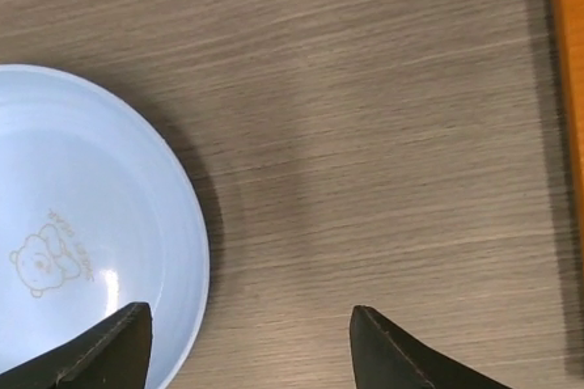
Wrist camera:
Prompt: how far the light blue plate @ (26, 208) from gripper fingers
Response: 7.3 inches

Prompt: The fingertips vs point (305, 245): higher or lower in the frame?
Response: lower

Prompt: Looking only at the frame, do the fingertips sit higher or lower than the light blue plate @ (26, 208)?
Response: lower

